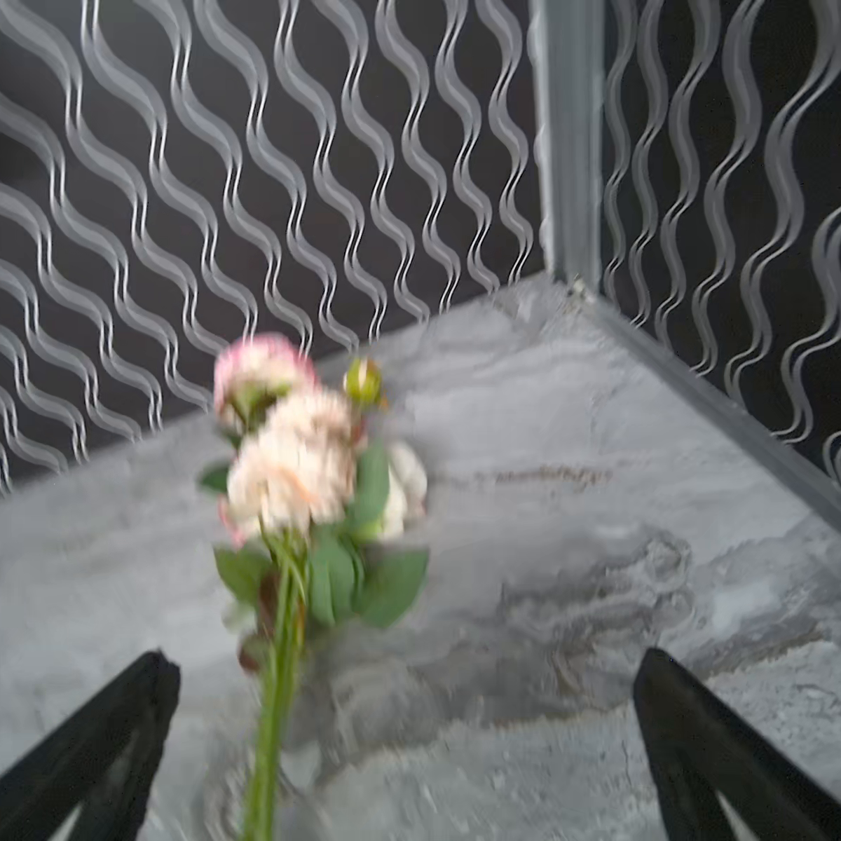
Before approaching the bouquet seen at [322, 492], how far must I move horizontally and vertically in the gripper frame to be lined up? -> Move the gripper 4.9 cm to the left and 6.6 cm down.
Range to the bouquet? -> Around 26.2 cm.
